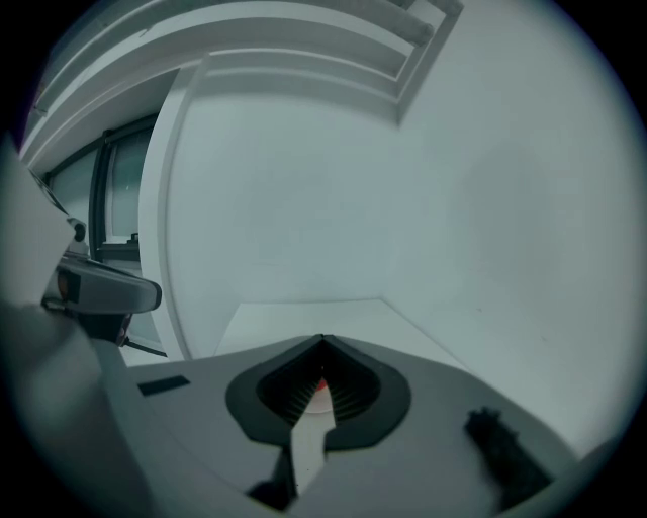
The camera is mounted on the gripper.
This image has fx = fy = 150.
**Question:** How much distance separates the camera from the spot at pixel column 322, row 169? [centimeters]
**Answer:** Its depth is about 51.0 centimeters.

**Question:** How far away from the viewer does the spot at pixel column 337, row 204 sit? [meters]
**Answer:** About 0.551 meters from the camera.

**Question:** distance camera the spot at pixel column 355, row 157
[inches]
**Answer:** About 20.7 inches from the camera.

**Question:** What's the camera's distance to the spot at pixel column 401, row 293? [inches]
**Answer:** Its depth is about 22.4 inches.

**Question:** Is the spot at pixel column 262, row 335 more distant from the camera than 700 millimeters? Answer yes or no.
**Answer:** no

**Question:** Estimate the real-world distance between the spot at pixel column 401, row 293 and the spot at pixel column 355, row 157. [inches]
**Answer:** Estimated: 22.5 inches.

